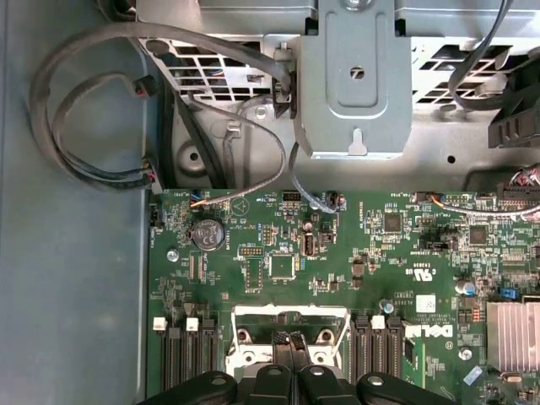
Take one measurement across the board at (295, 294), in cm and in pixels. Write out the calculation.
Physical size ≈ 24.3 cm
Edges: (148, 292), (515, 299)
Size in the image = sqrt((515 - 148)^2 + (299 - 292)^2) = 367 px
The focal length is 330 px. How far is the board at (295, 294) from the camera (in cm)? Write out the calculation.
Depth = focal length * physical size / size in the image = 330 * 24.3 / 367 = 21.9 cm
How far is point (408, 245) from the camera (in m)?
0.22
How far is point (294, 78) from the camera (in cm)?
16.3
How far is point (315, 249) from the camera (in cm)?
22.3
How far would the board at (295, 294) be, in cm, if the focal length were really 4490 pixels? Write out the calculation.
Depth = focal length * physical size / size in the image = 4490 * 24.3 / 367 = 297.3 cm
